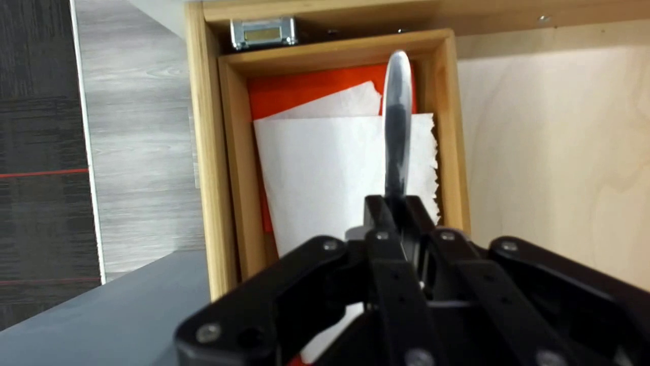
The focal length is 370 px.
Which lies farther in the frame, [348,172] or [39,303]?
[39,303]

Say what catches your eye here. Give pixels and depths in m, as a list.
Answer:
- small wooden box (457,132): 0.248 m
- drawer (548,127): 0.297 m

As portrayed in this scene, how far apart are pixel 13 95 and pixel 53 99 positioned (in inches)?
4.66

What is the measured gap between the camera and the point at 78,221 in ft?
3.550

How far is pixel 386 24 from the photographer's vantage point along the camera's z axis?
0.835 feet

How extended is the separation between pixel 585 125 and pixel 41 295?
138.0 centimetres

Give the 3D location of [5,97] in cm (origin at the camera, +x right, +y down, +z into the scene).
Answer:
(-91.7, -24.5, 106.5)

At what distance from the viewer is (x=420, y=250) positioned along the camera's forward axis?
14.4 cm

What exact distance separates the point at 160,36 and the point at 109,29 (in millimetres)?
144

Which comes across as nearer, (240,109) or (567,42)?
(240,109)

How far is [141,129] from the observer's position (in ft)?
3.443

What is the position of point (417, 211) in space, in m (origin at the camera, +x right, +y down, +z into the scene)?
(0.037, 0.012, 0.154)

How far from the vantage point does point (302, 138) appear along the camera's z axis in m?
0.285

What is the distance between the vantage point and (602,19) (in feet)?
0.923

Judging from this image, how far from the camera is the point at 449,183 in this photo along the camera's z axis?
264mm

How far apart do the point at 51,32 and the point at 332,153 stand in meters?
1.158

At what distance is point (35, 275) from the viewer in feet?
3.619

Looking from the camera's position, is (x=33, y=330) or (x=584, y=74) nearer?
(x=584, y=74)
